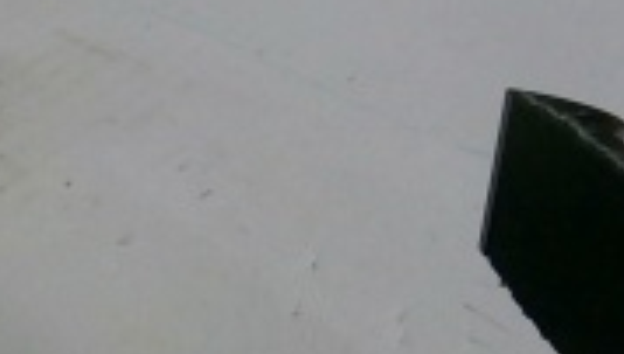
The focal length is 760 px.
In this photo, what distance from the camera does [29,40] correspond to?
0.968 ft

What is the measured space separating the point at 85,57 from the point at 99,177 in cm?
7.2

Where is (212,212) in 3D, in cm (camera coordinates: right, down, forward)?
(-3.2, 1.1, 23.5)

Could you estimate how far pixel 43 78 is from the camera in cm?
27.7

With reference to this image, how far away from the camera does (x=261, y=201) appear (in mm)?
242

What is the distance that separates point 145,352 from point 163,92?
116 mm

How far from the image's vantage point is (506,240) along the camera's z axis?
0.374 feet

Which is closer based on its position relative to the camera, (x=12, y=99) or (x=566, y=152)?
(x=566, y=152)

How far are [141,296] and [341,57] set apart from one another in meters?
0.145

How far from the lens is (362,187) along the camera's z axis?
25.3 cm

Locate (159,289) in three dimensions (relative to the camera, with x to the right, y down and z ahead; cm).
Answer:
(-4.3, 3.1, 20.9)

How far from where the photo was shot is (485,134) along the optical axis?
0.931 ft

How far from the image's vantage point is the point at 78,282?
8.13 inches

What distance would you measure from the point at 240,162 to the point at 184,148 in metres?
0.020

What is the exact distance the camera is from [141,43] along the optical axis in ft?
0.993

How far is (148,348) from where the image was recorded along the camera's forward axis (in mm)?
194

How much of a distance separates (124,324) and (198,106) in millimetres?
101

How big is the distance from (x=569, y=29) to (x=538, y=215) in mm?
264

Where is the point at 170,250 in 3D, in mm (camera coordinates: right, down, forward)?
(-42, 22, 220)
